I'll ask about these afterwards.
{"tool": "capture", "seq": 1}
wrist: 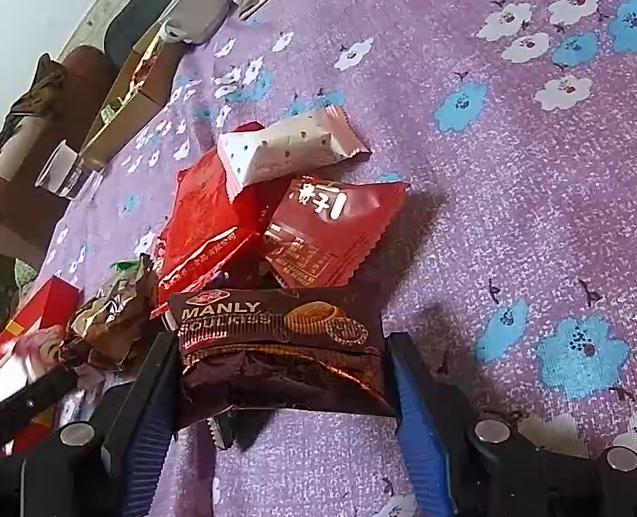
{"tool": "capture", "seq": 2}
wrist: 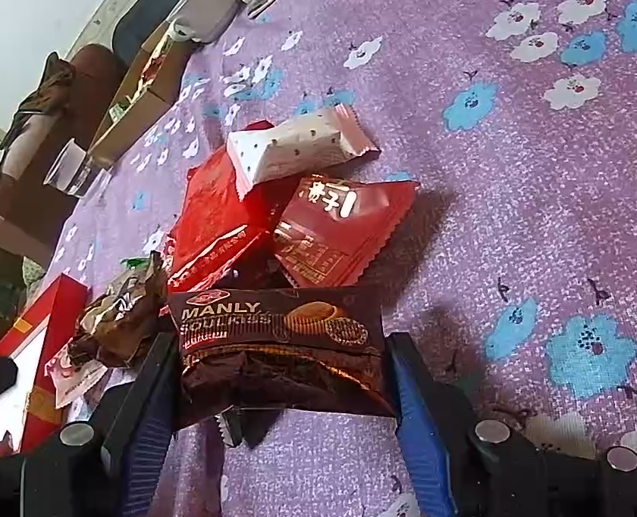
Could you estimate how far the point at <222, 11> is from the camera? 52.1 cm
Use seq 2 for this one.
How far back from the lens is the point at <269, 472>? 15.4 cm
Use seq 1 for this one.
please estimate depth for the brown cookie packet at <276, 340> 10.9 cm
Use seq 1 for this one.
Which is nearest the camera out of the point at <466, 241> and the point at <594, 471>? The point at <594, 471>
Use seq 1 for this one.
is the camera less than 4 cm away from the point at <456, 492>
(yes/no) No
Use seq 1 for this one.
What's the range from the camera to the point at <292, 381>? 10.7 cm
